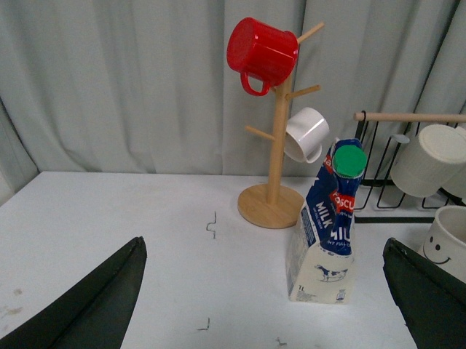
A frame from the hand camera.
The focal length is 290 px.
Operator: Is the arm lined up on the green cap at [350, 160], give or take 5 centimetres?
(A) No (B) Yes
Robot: A
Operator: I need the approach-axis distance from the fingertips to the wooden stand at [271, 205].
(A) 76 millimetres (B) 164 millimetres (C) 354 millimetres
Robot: C
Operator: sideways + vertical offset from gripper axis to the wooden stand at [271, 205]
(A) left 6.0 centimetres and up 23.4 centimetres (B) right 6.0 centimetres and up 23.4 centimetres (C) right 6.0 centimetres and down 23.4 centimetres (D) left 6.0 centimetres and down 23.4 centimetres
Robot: C
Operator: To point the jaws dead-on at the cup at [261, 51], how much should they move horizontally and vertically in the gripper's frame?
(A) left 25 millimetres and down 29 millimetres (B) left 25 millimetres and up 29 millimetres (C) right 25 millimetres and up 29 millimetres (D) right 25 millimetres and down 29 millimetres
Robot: C
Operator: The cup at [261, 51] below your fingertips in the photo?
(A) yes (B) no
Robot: B
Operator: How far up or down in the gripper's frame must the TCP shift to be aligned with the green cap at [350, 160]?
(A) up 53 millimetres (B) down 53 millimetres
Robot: B
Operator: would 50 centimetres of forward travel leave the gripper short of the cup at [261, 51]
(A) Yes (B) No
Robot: B
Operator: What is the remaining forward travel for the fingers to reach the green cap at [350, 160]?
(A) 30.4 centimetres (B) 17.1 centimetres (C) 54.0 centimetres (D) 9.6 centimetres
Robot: B
